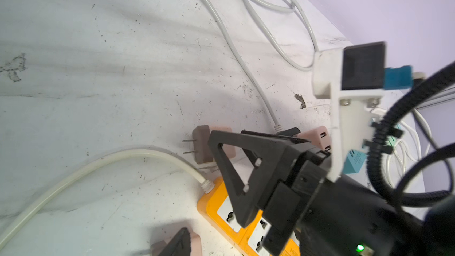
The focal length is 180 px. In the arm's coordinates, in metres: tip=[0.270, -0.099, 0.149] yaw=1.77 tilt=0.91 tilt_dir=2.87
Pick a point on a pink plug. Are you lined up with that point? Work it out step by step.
Pink plug: pixel (201, 143)
Where the gripper would land, going straight down: (185, 218)
Offset right in the picture: about 0.004 m
Offset up in the picture: about 0.076 m
Picture right, in the arm's axes = (cos(yaw), sin(yaw)) = (cos(1.77), sin(1.77)) = (-0.198, 0.980)
Picture up, in the arm's axes = (-sin(yaw), cos(yaw)) = (-0.980, -0.198)
Move = offset right * picture right + offset up * picture up = 0.004 * (-0.198, 0.980) + 0.076 * (-0.980, -0.198) = (-0.075, -0.011) m
Goal = tip + move = (0.270, -0.099) + (-0.075, -0.011) = (0.195, -0.110) m
Distance to move = sqrt((-0.075)^2 + (-0.011)^2) = 0.076 m
Lined up (within 0.02 m)? 0.076 >= 0.02, so no
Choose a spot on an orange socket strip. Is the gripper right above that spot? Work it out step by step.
Orange socket strip: pixel (246, 236)
Where the gripper would land, going straight down: (185, 218)
Offset right in the picture: about 0.063 m
Offset up in the picture: about -0.019 m
Picture right, in the arm's axes = (cos(yaw), sin(yaw)) = (cos(1.77), sin(1.77)) = (-0.198, 0.980)
Picture up, in the arm's axes = (-sin(yaw), cos(yaw)) = (-0.980, -0.198)
Move = offset right * picture right + offset up * picture up = 0.063 * (-0.198, 0.980) + (-0.019) * (-0.980, -0.198) = (0.006, 0.066) m
Goal = tip + move = (0.270, -0.099) + (0.006, 0.066) = (0.276, -0.033) m
Distance to move = sqrt(0.006^2 + 0.066^2) = 0.066 m
Lined up (within 0.02 m)? 0.066 >= 0.02, so no
